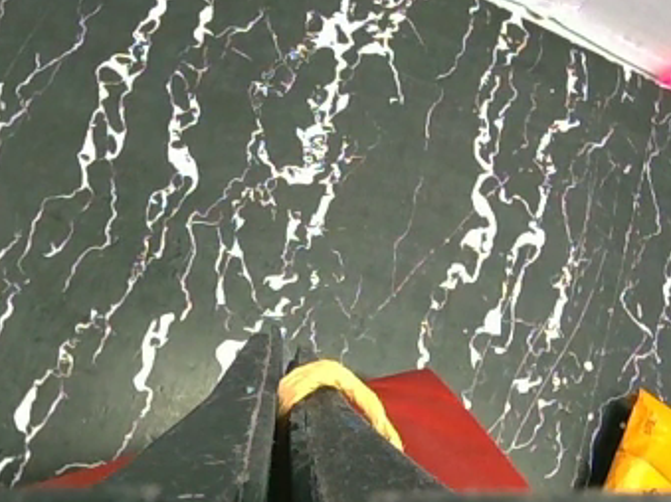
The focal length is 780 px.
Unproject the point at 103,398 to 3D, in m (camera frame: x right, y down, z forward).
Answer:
(-0.142, 0.090, 0.466)

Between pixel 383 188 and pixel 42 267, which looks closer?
pixel 42 267

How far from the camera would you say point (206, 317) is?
0.497 metres

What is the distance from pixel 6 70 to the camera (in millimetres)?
499

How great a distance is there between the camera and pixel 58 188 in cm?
48.9

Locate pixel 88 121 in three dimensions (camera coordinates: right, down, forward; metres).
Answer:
(-0.164, -0.086, 0.506)

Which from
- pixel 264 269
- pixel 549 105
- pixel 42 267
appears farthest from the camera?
pixel 549 105

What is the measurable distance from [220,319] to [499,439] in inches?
8.18

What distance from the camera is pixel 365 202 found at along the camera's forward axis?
21.65 inches

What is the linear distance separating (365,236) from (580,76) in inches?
9.35

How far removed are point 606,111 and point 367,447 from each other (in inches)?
23.51

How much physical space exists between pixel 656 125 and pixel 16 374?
0.521 metres

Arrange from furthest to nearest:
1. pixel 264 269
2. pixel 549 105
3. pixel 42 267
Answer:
pixel 549 105
pixel 264 269
pixel 42 267

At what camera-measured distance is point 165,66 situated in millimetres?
532

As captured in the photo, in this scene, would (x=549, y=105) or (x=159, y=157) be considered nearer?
(x=159, y=157)

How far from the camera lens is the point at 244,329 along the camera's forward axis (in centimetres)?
50.2

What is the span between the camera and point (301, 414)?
0.342ft

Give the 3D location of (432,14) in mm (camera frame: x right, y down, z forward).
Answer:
(75, -183, 607)

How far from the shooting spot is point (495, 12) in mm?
626

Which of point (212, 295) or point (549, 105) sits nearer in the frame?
point (212, 295)

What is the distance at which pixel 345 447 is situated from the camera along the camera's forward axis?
0.299ft

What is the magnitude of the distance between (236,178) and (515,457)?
0.269 metres

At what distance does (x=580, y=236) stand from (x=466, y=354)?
13.6 cm
